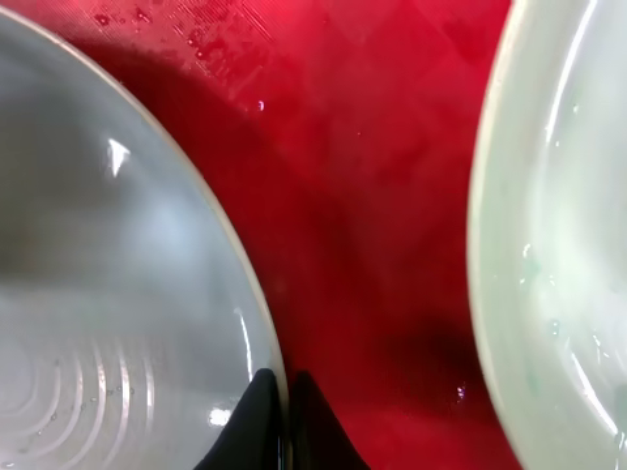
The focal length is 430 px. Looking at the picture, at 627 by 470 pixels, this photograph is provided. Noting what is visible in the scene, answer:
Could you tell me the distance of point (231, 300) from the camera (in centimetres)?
9.8

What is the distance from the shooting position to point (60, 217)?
100 millimetres

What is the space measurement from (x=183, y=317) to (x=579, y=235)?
8.6 cm

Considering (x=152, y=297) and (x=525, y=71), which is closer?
(x=525, y=71)

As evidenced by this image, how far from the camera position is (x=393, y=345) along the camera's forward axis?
0.321 feet

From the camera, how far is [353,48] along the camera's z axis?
87 millimetres

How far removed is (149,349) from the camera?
0.105m

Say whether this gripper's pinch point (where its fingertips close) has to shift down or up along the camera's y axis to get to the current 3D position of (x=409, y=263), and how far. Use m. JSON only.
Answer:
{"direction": "up", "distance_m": 0.028}

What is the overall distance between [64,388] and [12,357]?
0.69 inches

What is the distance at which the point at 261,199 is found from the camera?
9.6 centimetres

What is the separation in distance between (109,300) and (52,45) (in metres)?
0.062

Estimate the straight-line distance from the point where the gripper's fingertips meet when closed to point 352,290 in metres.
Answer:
0.027

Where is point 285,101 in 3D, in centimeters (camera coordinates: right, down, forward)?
(-0.6, -2.9, 9.1)

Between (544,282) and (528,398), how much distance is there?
2.6 cm

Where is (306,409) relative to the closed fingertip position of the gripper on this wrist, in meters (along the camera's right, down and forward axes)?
(0.006, -0.005, -0.023)

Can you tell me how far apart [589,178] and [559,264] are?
17 millimetres

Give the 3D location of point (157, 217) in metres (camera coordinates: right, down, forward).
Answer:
(-0.037, -0.004, 0.098)

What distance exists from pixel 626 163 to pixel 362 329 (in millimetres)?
60

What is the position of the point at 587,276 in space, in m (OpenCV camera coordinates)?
(0.053, 0.008, 0.085)

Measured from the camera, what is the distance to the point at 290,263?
0.098 metres

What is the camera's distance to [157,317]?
0.103 meters

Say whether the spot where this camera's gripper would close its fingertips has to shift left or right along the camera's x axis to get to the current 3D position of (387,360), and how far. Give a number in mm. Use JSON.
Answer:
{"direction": "right", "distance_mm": 24}

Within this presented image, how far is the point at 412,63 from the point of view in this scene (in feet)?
0.281

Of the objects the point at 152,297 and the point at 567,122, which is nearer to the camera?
the point at 567,122
